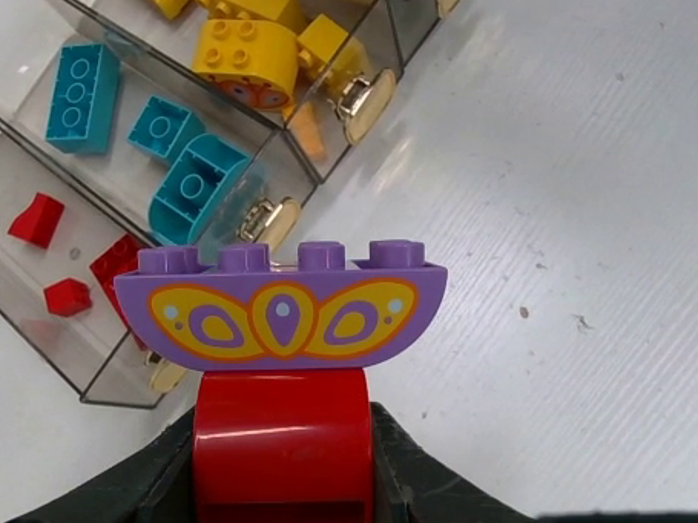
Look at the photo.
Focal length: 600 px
(1) To end up at the red lego at (37, 223), should the yellow lego at (249, 55) be nudged left or right?
Solution: Left
(2) With the yellow lego at (249, 55) as the fixed target, is the red lego at (37, 223) moved down or up in the image?
Solution: Up
